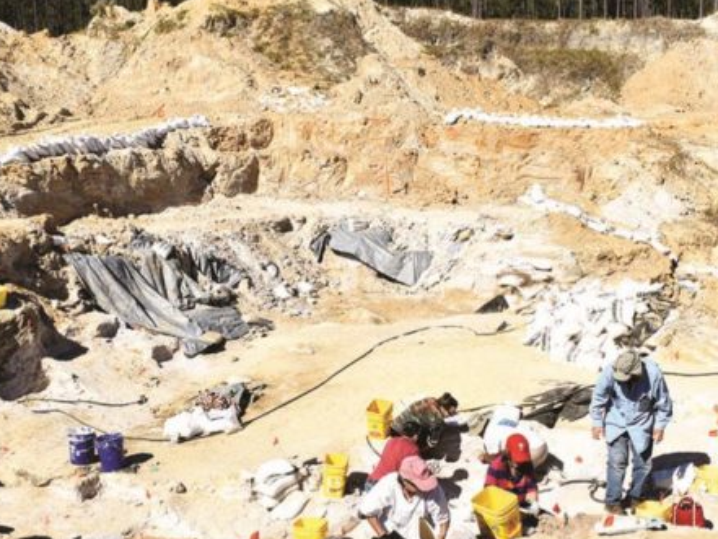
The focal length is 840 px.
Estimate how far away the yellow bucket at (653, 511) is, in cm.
714.5
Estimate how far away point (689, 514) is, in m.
6.88
